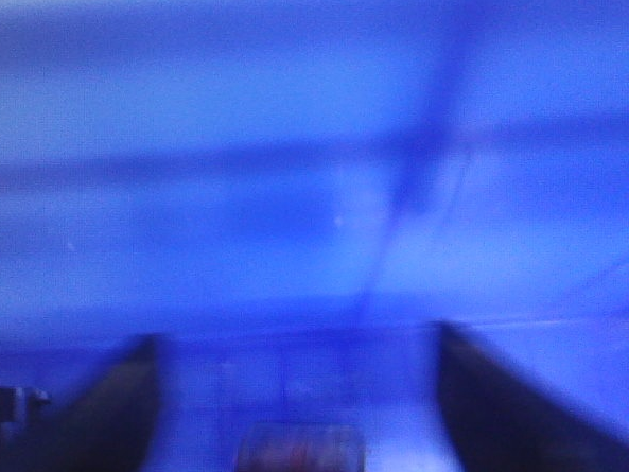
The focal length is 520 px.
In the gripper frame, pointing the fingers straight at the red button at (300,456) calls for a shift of 0.1 in to the right and 2.0 in down.
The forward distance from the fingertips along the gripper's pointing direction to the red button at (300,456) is 1.0 in.
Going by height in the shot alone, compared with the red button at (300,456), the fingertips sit higher.
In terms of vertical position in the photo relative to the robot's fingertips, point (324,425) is further down.
